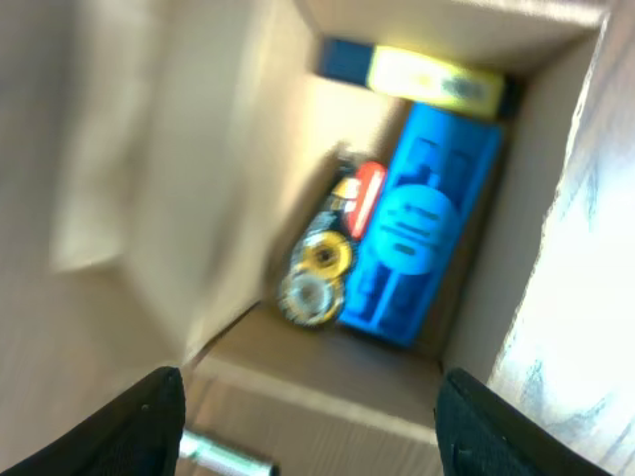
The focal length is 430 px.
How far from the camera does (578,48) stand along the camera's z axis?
183 mm

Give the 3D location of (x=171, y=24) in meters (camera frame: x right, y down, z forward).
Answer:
(-0.090, -0.131, 0.260)

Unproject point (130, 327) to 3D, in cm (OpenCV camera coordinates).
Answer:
(-14.6, 7.0, 32.9)

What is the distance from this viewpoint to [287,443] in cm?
32.0

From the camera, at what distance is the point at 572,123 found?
17.2 centimetres

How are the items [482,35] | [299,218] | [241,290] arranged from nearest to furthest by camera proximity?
[482,35] < [241,290] < [299,218]

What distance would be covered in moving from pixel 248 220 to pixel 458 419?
17.3 centimetres

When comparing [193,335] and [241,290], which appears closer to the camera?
[193,335]

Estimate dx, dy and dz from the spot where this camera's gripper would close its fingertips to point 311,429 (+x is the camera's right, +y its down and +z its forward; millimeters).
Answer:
(-1, 107, 220)

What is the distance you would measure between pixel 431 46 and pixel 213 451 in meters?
0.309

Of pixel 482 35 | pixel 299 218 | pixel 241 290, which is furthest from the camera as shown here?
pixel 299 218

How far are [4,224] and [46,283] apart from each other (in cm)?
5.9

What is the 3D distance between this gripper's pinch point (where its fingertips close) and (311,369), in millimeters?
134

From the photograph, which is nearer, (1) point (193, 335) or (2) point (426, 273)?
(1) point (193, 335)

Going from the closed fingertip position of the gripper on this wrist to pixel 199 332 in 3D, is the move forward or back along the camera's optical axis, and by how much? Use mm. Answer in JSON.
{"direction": "forward", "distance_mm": 117}

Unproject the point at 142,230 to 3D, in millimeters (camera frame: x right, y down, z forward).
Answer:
(-113, -5, 272)

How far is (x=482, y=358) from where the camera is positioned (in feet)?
0.680

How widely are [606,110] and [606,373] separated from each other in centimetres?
16.4

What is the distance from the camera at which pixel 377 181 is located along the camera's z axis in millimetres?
259

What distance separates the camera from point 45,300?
1.114ft

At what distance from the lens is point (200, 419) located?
33.0 cm

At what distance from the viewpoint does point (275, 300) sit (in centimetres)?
29.8

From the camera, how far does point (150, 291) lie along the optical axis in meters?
0.256

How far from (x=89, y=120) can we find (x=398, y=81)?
0.196 meters

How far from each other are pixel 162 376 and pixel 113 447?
23 millimetres

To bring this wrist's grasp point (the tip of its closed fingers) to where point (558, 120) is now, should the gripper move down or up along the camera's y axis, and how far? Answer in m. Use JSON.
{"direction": "up", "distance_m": 0.085}
